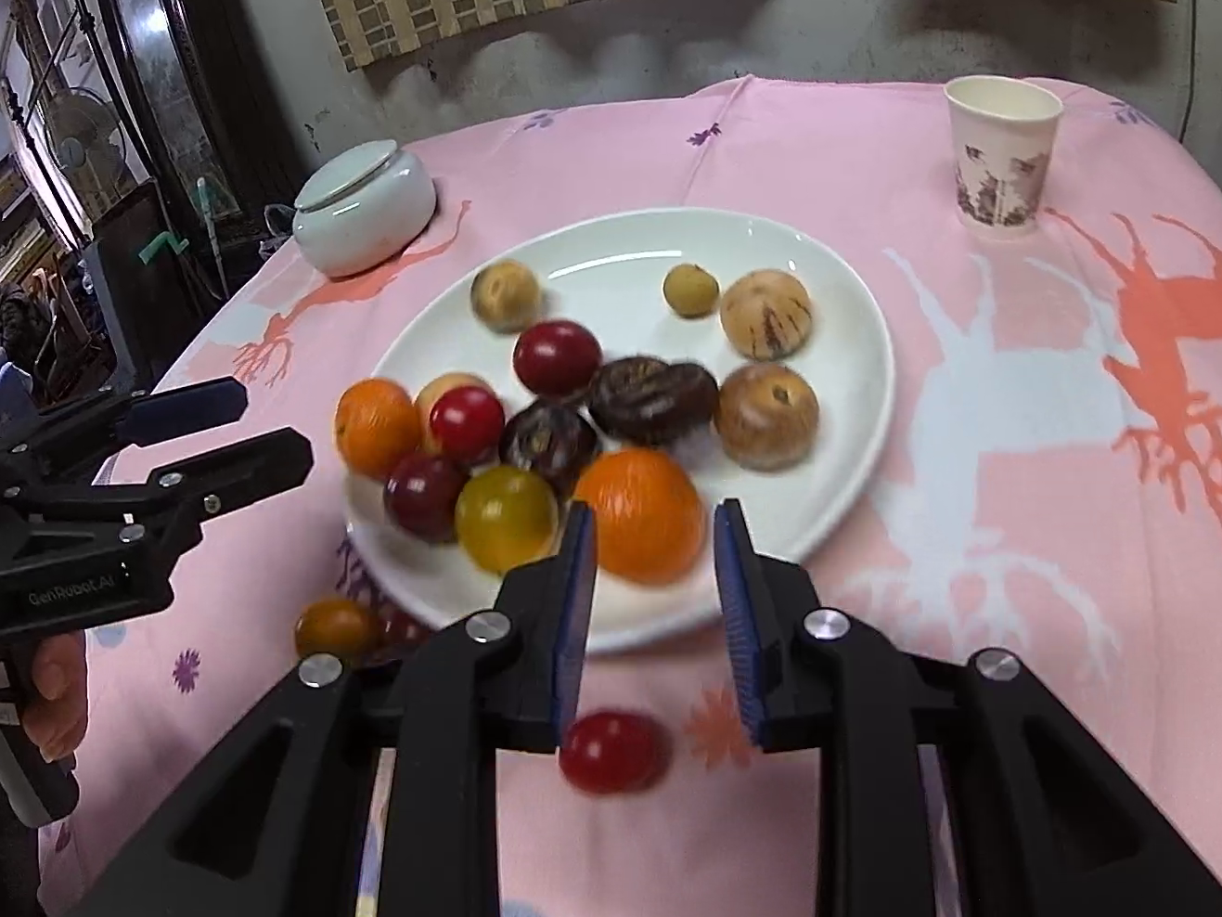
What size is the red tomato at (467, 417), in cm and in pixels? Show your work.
Actual span ≈ 3.1 cm
Edge pixels: (452, 458), (479, 387)
Span in the image = sqrt((479 - 452)^2 + (458 - 387)^2) = 76 px
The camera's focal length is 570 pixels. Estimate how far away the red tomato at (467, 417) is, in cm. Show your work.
Distance = focal length * actual span / span in the image = 570 * 3.1 / 76 = 23.2 cm
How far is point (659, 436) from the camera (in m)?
0.197
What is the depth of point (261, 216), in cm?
118.7
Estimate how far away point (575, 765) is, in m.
0.144
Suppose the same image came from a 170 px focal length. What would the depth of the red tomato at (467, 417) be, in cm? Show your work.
Distance = focal length * actual span / span in the image = 170 * 3.1 / 76 = 6.9 cm
